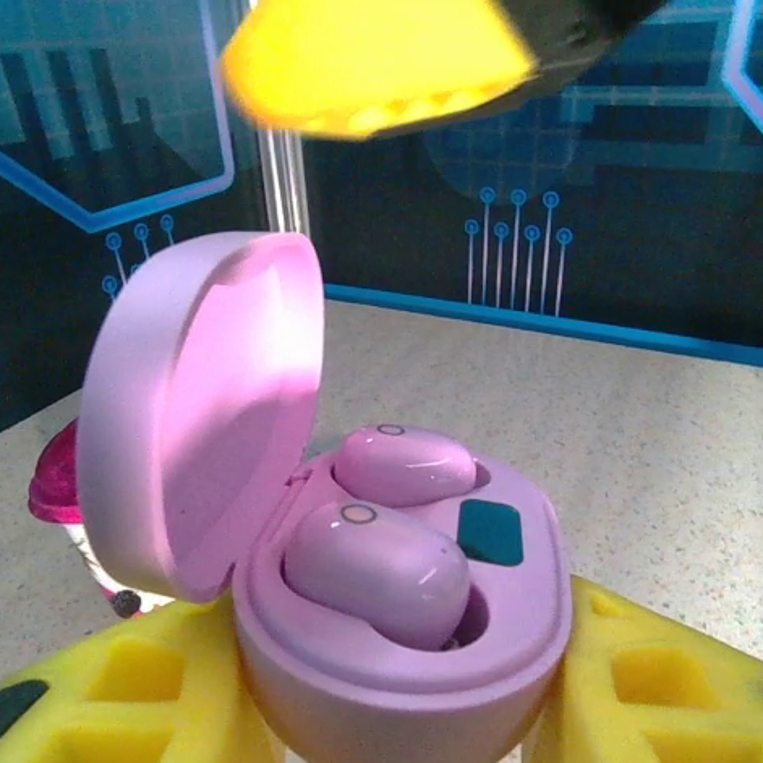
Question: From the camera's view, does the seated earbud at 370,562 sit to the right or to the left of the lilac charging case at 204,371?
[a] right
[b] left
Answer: [a] right

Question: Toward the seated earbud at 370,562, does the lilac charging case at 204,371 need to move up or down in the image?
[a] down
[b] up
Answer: [a] down

